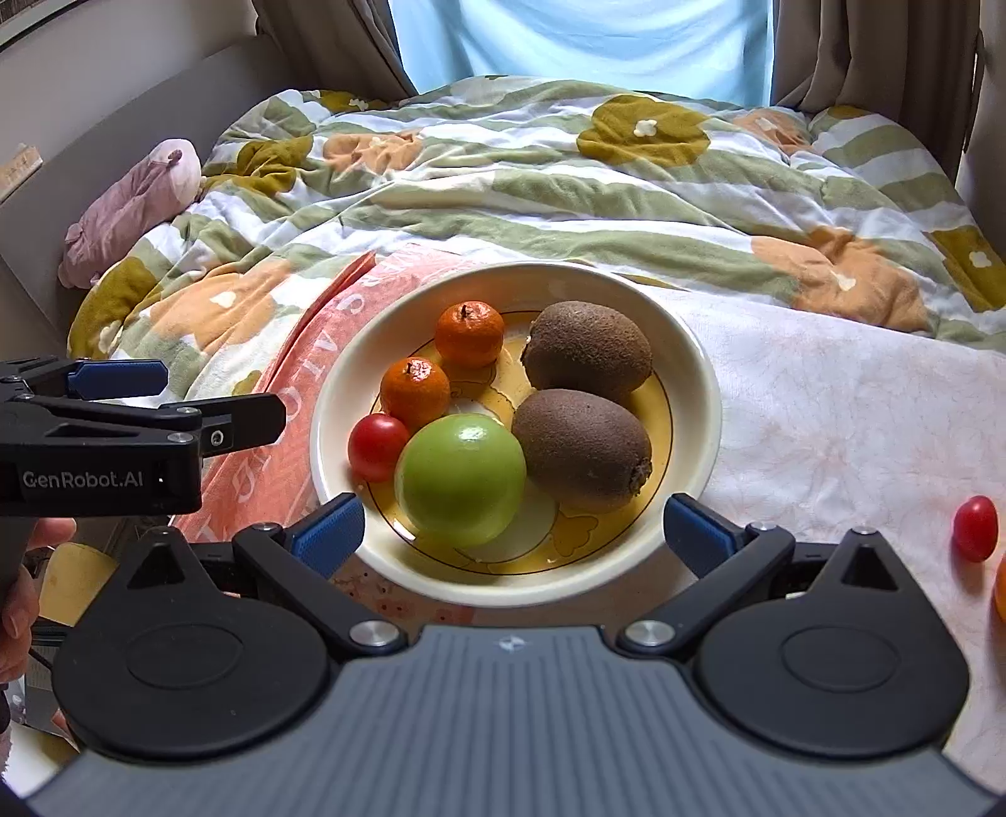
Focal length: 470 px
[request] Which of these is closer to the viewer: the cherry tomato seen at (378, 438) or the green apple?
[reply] the green apple
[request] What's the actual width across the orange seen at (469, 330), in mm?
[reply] approximately 38 millimeters
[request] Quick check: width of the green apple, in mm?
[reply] approximately 52 millimeters
